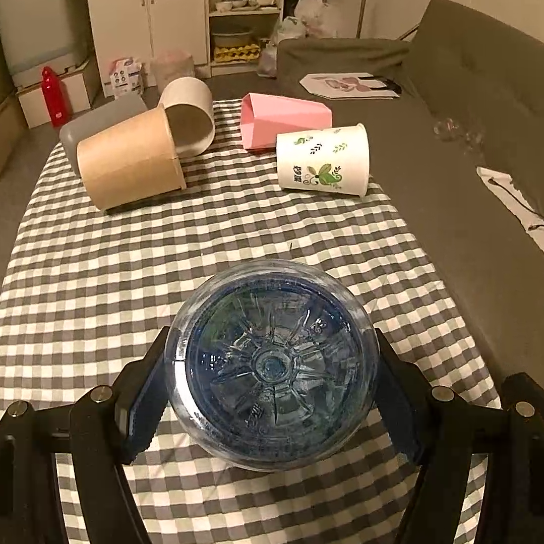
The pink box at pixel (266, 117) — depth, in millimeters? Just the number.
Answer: 296
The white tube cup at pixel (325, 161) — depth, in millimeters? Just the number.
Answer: 257
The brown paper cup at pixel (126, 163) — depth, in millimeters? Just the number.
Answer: 233
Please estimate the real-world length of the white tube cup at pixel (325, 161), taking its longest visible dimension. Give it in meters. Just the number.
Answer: 0.080
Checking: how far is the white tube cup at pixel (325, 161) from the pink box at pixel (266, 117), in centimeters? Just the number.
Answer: 8.7
